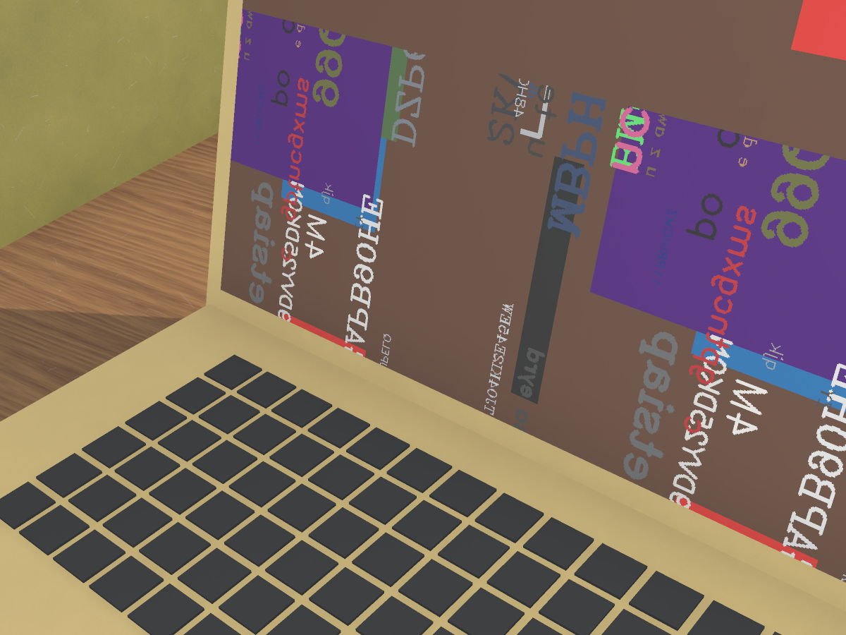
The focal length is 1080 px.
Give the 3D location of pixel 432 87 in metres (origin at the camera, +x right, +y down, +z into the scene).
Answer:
(0.003, -0.079, 0.369)

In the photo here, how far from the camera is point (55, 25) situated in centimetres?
53.2

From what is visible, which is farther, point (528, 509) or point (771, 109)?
point (528, 509)

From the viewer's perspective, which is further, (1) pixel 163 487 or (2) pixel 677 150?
(1) pixel 163 487

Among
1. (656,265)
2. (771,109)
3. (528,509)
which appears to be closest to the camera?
(771,109)

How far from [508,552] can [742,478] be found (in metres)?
0.075

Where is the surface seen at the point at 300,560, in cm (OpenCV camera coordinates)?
(-3.8, 7.6, 33.7)

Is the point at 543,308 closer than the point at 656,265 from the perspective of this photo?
No

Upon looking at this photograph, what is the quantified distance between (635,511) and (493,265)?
94mm

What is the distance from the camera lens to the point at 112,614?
0.323 metres

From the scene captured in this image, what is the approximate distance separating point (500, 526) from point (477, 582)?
0.95 inches

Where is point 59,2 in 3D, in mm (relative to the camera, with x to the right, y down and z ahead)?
(-178, -154, 530)

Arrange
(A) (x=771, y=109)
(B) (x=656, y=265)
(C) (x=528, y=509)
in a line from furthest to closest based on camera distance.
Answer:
(C) (x=528, y=509)
(B) (x=656, y=265)
(A) (x=771, y=109)

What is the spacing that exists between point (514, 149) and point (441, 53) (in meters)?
0.043

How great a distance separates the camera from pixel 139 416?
15.78 inches

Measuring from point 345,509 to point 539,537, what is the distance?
0.064m

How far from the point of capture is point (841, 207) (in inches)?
11.48

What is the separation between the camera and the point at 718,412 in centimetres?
32.6

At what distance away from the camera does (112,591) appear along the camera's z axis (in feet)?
1.079

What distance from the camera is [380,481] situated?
366 millimetres

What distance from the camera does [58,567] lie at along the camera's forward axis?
1.113ft

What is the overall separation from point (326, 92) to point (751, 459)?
0.199m

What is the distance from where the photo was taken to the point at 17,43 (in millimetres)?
516
